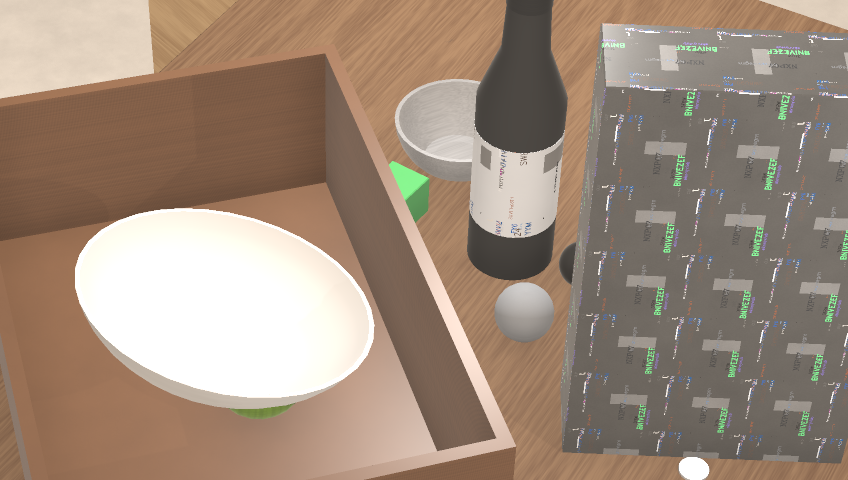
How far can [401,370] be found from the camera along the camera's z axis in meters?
1.30

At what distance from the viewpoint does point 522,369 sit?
4.284ft

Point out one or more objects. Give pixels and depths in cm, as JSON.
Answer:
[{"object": "coin", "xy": [693, 469], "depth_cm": 124.4}, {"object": "bowl", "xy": [223, 307], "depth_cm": 123.5}]

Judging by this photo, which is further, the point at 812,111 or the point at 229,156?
the point at 229,156

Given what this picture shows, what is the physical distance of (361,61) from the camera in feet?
5.06

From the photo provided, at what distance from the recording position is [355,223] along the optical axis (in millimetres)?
1360

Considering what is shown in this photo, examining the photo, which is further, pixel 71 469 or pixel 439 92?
pixel 439 92

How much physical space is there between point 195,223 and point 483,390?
0.23 m

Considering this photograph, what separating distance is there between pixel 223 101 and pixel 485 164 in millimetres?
189

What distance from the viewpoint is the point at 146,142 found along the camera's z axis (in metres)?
1.36

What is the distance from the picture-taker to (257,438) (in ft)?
4.10

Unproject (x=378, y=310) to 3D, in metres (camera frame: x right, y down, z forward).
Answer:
(-0.031, 0.048, 1.338)

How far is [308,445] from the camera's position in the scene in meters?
1.25

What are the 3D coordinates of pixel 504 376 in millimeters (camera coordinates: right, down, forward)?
(53, 90, 1301)

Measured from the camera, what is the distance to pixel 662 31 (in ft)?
3.58

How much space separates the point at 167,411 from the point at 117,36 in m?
1.82

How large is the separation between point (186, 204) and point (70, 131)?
11.2 centimetres
